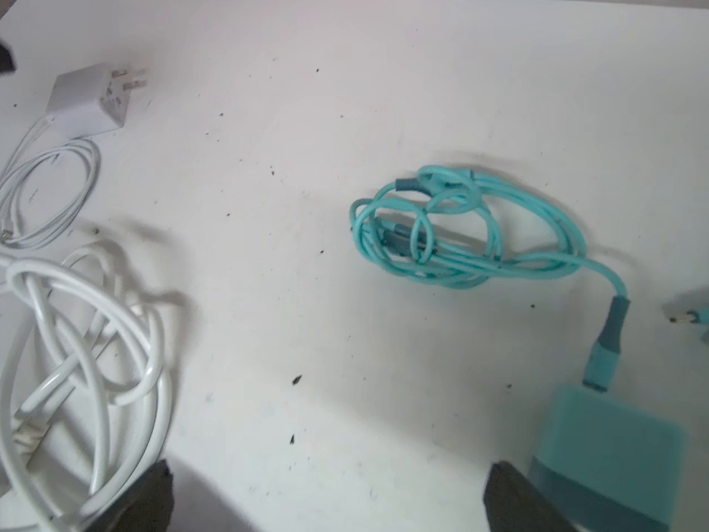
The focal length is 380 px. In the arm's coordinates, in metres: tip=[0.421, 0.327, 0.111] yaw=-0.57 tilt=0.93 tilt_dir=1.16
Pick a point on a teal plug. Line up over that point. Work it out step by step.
Teal plug: pixel (607, 465)
Where the gripper would land: (374, 473)
Gap right in the picture ≈ 0.089 m
Gap up in the picture ≈ 0.004 m
Picture right, in the arm's axes = (cos(yaw), sin(yaw)) = (cos(-0.57), sin(-0.57)) = (0.842, -0.540)
Picture up, in the arm's axes = (-sin(yaw), cos(yaw)) = (0.540, 0.842)
Move = gap right × picture right + gap up × picture up = 0.089 × (0.842, -0.540) + 0.004 × (0.540, 0.842) = (0.077, -0.045) m
Goal = tip + move = (0.421, 0.327) + (0.077, -0.045) = (0.498, 0.282) m
Length of the move = √(0.077² + (-0.045)²) = 0.089 m
Lined up before the move (within 0.02 m)? 0.089 ≥ 0.02, so no
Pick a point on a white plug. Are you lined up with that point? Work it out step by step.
White plug: pixel (89, 97)
Where the gripper would land: (374, 473)
Gap right in the picture ≈ -0.215 m
Gap up in the picture ≈ 0.250 m
Picture right, in the arm's axes = (cos(yaw), sin(yaw)) = (cos(-0.57), sin(-0.57)) = (0.842, -0.540)
Picture up, in the arm's axes = (-sin(yaw), cos(yaw)) = (0.540, 0.842)
Move = gap right × picture right + gap up × picture up = -0.215 × (0.842, -0.540) + 0.250 × (0.540, 0.842) = (-0.046, 0.327) m
Goal = tip + move = (0.421, 0.327) + (-0.046, 0.327) = (0.375, 0.654) m
Length of the move = √((-0.046)² + 0.327²) = 0.330 m
Lined up (within 0.02 m)? 0.330 ≥ 0.02, so no
